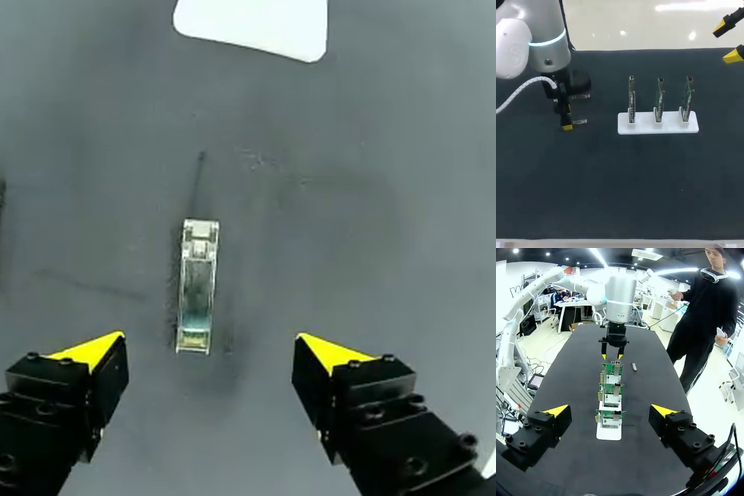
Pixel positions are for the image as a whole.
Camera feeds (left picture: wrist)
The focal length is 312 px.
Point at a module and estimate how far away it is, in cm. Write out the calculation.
Position in the image: (194, 287)
Endpoints: (177, 284), (215, 287)
Span in pixels = sqrt((215 - 177)**2 + (287 - 284)**2) = 38 px
Physical span ~ 1.6 cm
Depth = focal length * physical span / span in pixels = 312 * 1.6 / 38 = 13.1 cm
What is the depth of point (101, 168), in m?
0.13
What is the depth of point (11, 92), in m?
0.13
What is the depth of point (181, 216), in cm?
13.7
